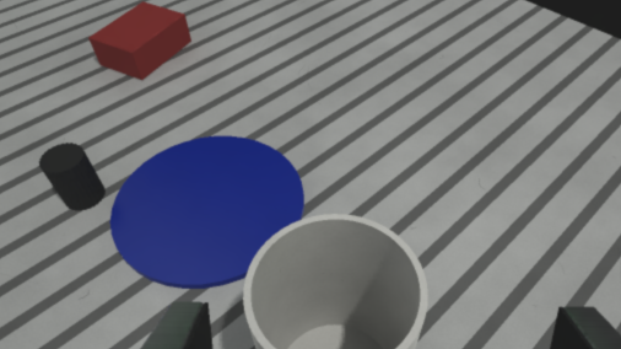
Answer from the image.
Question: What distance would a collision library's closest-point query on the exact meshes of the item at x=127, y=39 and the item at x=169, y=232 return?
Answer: 7.4 centimeters

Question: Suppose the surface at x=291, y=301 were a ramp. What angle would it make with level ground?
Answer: 90°

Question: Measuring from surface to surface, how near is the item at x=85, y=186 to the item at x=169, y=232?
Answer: 0.9 centimeters

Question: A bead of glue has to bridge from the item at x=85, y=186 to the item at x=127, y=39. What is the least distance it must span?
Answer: 8.9 centimeters

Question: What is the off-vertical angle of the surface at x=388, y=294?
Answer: 0°

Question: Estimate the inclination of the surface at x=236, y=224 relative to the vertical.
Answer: 90°

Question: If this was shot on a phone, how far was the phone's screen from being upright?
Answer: 47°

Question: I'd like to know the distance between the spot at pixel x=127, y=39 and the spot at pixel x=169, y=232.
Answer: 15.0 centimeters

